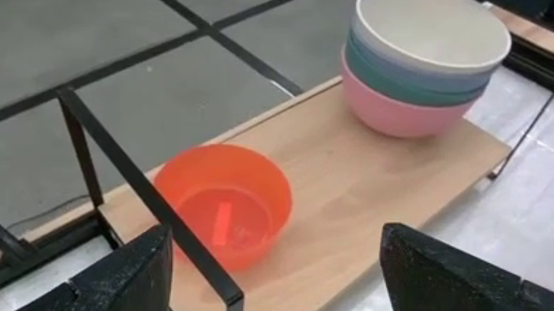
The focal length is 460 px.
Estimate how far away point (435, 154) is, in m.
0.497
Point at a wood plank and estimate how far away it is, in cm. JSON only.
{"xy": [370, 180], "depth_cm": 46.4}
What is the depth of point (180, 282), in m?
0.373
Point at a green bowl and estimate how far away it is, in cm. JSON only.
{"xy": [409, 95], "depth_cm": 43.1}
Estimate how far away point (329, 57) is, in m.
2.132
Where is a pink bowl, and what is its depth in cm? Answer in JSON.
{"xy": [393, 118], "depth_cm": 46.3}
